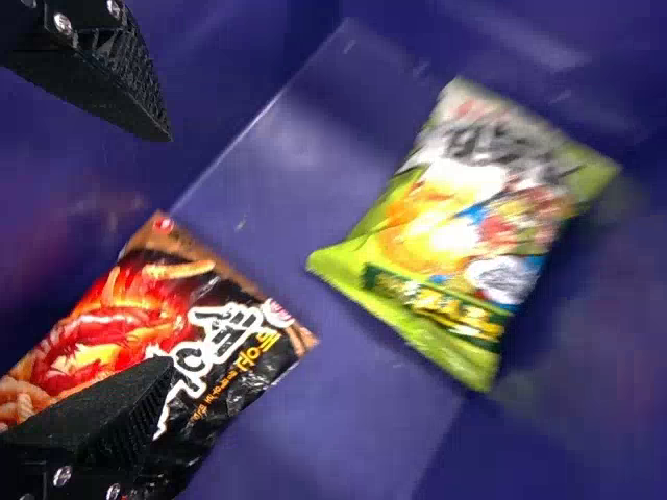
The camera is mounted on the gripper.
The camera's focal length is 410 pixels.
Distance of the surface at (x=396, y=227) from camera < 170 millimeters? No
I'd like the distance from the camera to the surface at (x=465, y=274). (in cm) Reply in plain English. Seen from the camera, the surface at (x=465, y=274) lies at a depth of 32.4 centimeters.
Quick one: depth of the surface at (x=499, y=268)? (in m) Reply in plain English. Measured from the camera, the surface at (x=499, y=268) is 0.325 meters away.
